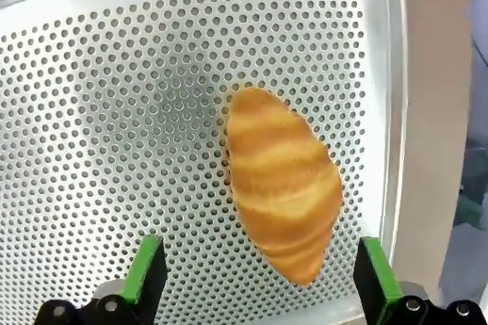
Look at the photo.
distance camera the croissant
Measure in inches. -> approximately 7.3 in
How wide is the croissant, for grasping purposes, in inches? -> approximately 2.6 in
